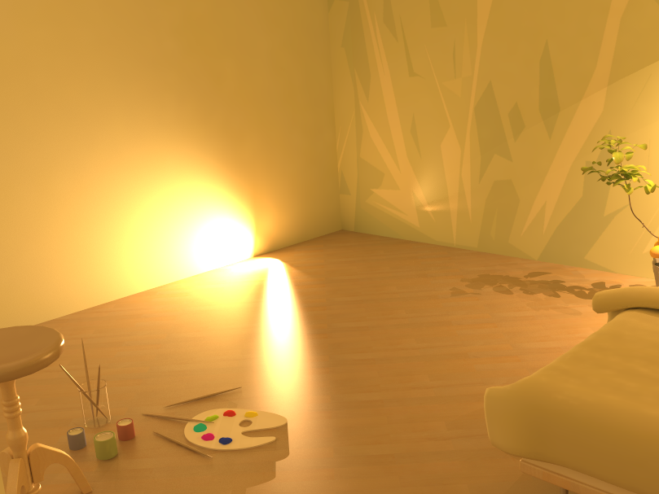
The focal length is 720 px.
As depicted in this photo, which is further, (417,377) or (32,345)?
(417,377)

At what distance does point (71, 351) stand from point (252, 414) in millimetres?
1221

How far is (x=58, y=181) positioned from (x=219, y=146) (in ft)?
3.61

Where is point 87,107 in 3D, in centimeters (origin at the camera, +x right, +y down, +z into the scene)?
(-132, -76, 389)

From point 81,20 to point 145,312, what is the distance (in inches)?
63.2

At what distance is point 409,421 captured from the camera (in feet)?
8.54

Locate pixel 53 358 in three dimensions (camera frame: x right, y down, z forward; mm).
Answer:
(-775, 313, 2011)

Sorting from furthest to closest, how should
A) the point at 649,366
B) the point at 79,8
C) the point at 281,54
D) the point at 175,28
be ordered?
the point at 281,54 > the point at 175,28 > the point at 79,8 > the point at 649,366

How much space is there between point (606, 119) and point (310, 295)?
186 cm

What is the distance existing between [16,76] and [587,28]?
9.80 feet

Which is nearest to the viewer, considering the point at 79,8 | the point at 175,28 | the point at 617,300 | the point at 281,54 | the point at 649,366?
the point at 649,366

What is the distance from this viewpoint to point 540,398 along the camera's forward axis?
1.85m

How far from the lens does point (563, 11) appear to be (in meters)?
3.94

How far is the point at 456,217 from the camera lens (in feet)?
15.6

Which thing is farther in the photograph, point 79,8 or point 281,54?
point 281,54

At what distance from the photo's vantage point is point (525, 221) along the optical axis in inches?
173

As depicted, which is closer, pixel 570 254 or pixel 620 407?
pixel 620 407

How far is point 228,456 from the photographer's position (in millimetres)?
2442

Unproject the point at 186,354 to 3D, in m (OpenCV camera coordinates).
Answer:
(-0.66, 0.50, 3.33)

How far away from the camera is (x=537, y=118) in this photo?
4196 mm

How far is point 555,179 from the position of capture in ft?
13.8

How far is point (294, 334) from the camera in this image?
11.5 ft

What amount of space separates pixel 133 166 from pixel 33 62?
79cm
